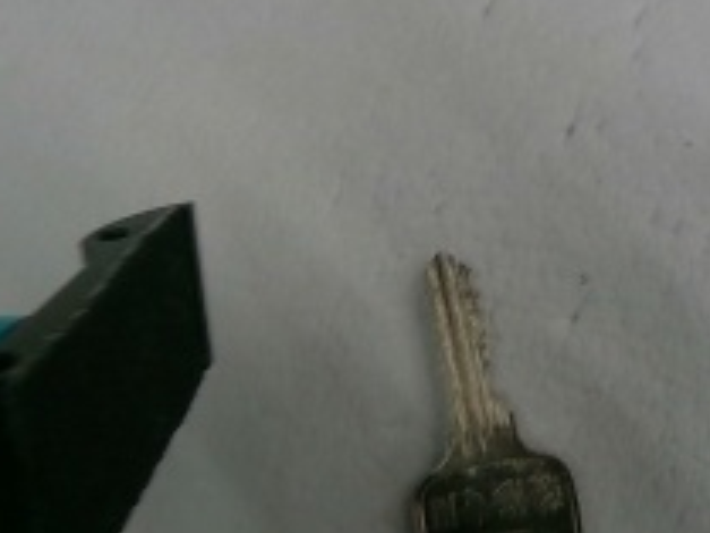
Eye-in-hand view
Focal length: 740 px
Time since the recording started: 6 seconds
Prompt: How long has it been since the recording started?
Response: It has been 6 seconds since the recording started.

Prompt: The brass key near <477, 456> or the white mat near <229, 8>, which one's closer?
Response: brass key

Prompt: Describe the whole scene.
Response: A worn metal key lies on a pale, slightly marked surface, with its lower end cut off by the edge of the picture. A dark, angular gripper part with a small hole near its tip reaches in from the left. The image is dim and a bit blurry.

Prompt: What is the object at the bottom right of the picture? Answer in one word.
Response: Key

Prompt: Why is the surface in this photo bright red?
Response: The surface isn't red; it is a pale whitish grey.

